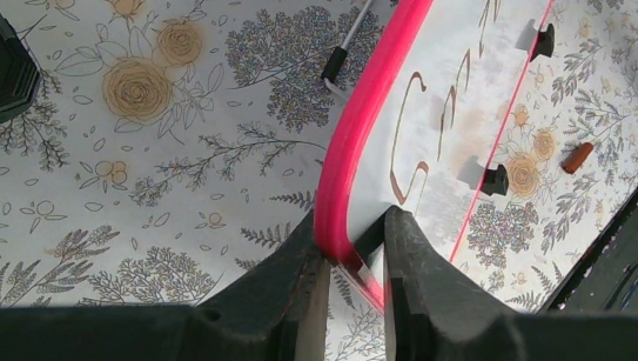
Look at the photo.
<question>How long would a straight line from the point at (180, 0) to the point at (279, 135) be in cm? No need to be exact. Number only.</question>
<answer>11</answer>
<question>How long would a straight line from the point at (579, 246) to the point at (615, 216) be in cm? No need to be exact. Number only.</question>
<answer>7</answer>
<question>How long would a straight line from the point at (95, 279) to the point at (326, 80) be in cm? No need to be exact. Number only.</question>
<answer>20</answer>
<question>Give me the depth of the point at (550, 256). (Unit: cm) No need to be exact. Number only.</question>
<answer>46</answer>
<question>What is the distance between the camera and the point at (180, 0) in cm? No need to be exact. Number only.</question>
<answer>33</answer>
